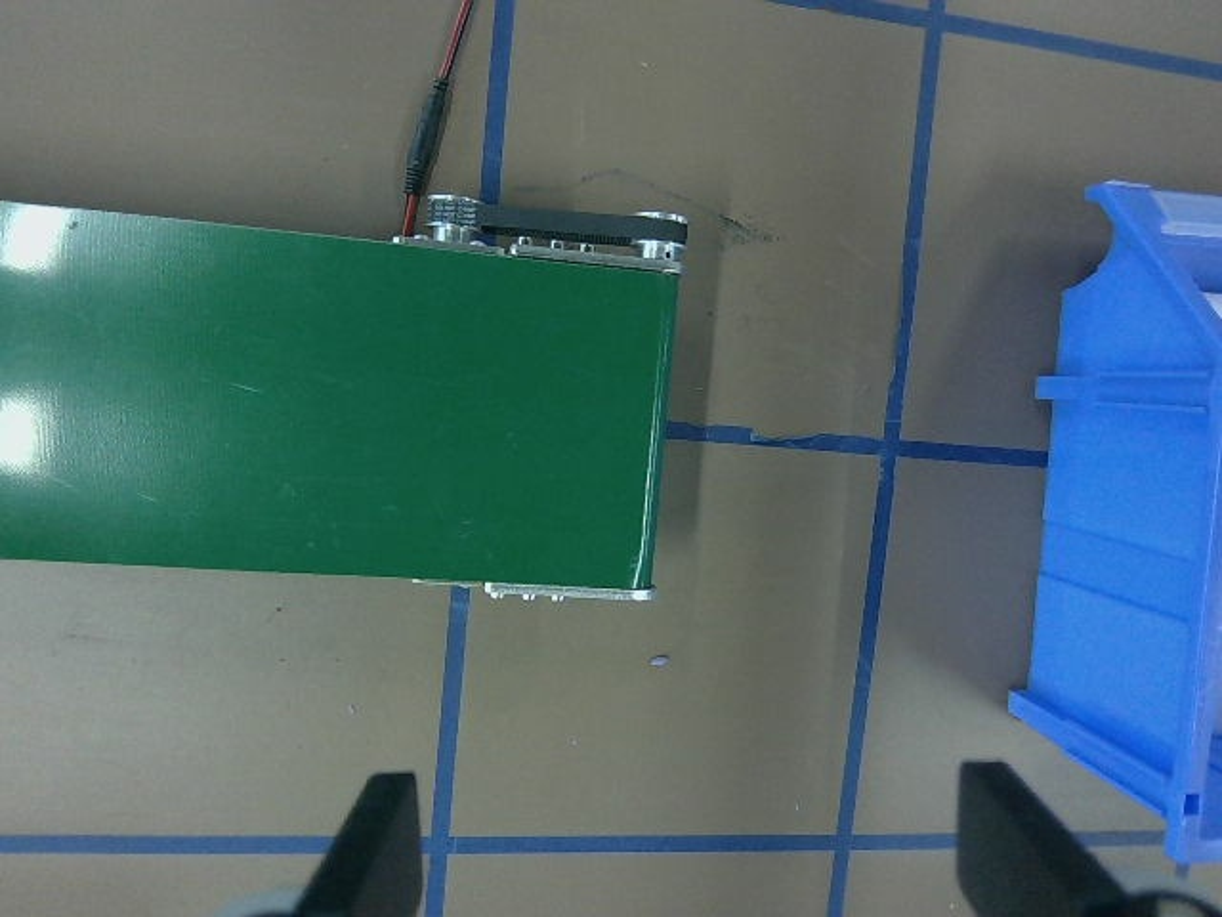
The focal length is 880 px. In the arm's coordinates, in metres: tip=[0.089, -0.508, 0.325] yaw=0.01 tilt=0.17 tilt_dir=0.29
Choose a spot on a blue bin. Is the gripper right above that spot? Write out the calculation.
Blue bin: pixel (1121, 686)
Going straight down, the gripper lands at: (555, 561)
Error right in the picture: about 0.292 m
Error up in the picture: about -0.079 m
Picture right, in the arm's axes = (cos(yaw), sin(yaw)) = (cos(0.01), sin(0.01)) = (1.000, 0.010)
Picture up, in the arm's axes = (-sin(yaw), cos(yaw)) = (-0.010, 1.000)
Move = error right * picture right + error up * picture up = 0.292 * (1.000, 0.010) + (-0.079) * (-0.010, 1.000) = (0.293, -0.076) m
Target = tip + move = (0.089, -0.508) + (0.293, -0.076) = (0.382, -0.584) m
Distance to move = sqrt(0.293^2 + (-0.076)^2) = 0.303 m
Lined up (within 0.02 m)? 0.303 >= 0.02, so no
